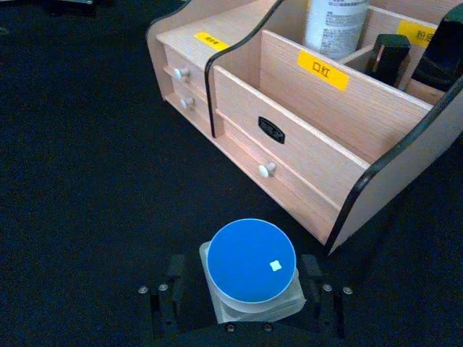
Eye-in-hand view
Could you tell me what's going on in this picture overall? A round container with a blue top sits between the black fingers of a gripper, over a dark surface. Behind it is a light wooden organizer with small drawers, yellow labels and dark curved edges, holding a white container with printed text and some dark items.
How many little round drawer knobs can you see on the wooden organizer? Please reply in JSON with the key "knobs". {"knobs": 3}
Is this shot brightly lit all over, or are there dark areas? Dark background, with the objects moderately lit
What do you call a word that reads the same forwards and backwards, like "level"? A word that reads the same in both directions is called a palindrome.
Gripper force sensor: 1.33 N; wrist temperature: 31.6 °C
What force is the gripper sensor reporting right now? 1.33 N
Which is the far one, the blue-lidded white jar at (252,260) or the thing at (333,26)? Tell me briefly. My answer is the thing at (333,26).
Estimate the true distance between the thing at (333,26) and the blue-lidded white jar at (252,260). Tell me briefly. Straight line: 185mm.
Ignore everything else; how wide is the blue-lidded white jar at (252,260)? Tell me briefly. I'd put it at 52mm.
